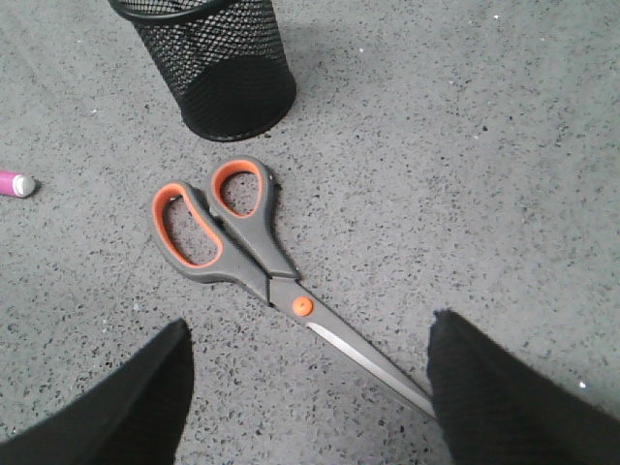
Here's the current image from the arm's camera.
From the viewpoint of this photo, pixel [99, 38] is 41 cm away.
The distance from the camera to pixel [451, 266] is 24 cm.
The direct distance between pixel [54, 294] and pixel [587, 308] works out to 28 cm.
